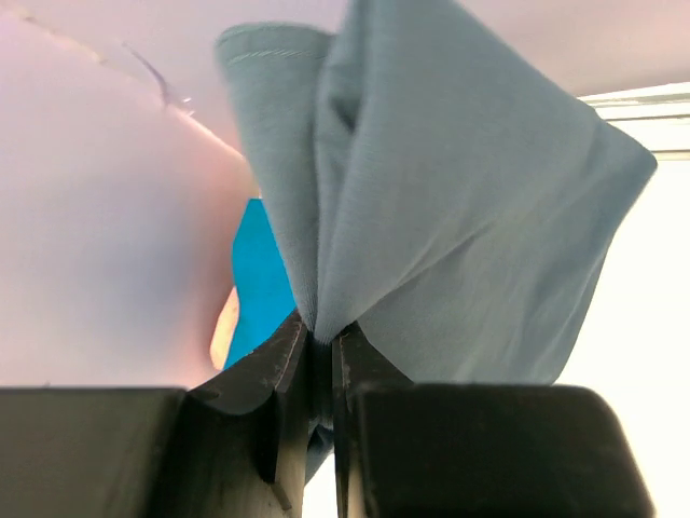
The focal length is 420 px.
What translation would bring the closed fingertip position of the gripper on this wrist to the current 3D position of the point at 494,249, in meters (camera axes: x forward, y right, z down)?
(0.050, 0.079, -0.025)

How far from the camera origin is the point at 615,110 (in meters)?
0.333

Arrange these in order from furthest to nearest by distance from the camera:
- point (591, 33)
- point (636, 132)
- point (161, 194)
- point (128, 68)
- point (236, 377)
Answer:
1. point (161, 194)
2. point (128, 68)
3. point (636, 132)
4. point (591, 33)
5. point (236, 377)

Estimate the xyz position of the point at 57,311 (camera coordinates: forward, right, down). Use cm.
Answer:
(33.0, -22.4, 3.6)

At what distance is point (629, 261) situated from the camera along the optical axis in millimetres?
325

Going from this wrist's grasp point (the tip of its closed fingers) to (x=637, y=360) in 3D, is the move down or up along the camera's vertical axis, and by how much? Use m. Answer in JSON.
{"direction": "down", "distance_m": 0.055}

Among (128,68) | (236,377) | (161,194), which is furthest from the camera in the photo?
(161,194)

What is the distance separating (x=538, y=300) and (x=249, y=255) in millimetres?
276

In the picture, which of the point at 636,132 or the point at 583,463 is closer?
the point at 583,463

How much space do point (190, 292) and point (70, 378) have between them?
0.143 m

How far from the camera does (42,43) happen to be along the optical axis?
30.8cm

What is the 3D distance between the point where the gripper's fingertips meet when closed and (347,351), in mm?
53

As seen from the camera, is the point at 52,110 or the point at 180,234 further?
the point at 180,234

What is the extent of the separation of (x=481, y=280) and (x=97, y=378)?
0.336 m

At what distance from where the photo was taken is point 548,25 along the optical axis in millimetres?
249

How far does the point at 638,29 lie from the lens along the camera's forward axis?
0.245 meters

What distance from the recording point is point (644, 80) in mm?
296

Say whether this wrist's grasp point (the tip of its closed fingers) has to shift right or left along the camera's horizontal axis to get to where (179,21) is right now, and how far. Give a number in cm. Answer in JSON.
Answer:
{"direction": "left", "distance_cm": 10.6}

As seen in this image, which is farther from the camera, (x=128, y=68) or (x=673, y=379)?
(x=128, y=68)

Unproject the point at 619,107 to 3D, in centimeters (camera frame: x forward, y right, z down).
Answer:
(33.2, 22.2, -12.6)

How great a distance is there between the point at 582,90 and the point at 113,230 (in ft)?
1.318

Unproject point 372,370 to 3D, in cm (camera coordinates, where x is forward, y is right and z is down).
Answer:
(8.7, 0.7, 2.2)

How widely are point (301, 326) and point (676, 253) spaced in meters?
0.329

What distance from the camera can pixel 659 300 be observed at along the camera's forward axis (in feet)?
1.032

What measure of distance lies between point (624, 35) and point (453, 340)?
219 mm

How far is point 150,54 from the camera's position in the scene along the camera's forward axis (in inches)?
13.08

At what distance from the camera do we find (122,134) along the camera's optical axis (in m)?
0.371
